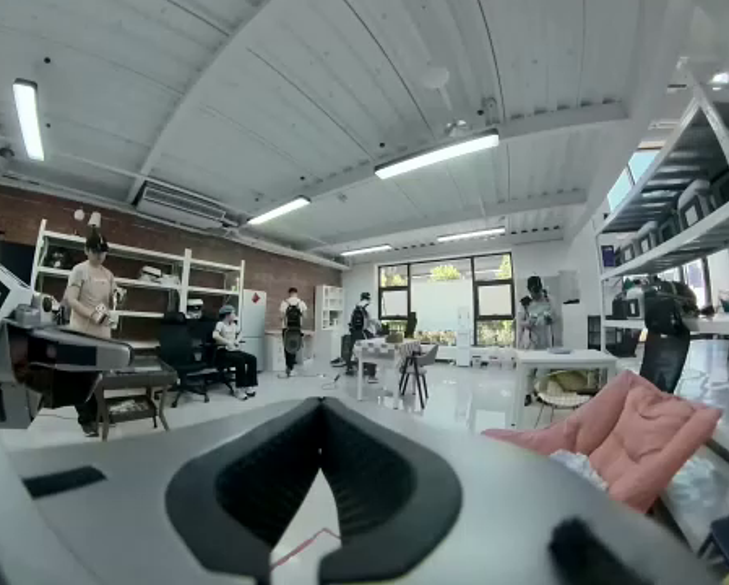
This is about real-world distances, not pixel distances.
The segment joining the spot at (411, 202) and the spot at (280, 264) has a length of 3.16 m.
Comparing the spot at (280, 264) and the spot at (512, 402), the more distant object is the spot at (280, 264).
The straight-line distance between the spot at (512, 402) and the spot at (142, 117) is 5.40 m.
The camera depth at the spot at (500, 296) is 5.20 m.
Of the spot at (544, 221) and the spot at (142, 117), the more remote from the camera is the spot at (544, 221).
The depth of the spot at (411, 202) is 3.82 m.
The spot at (353, 200) sits 3.70 m from the camera.
